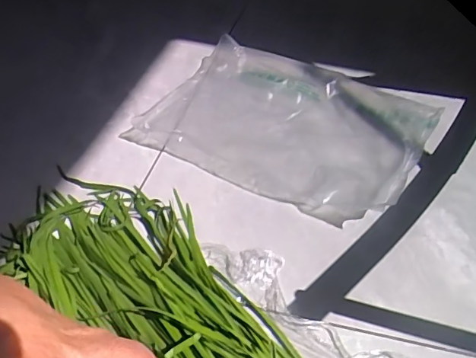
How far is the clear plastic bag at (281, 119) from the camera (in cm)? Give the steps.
Edges: (169, 92), (404, 186)
Actual size: about 33.0 cm
Size in the image = sqrt((404 - 169)^2 + (186 - 92)^2) = 253 px
Focal length: about 450 px
Distance = focal length * actual size / size in the image = 450 * 33.0 / 253 = 58.7 cm
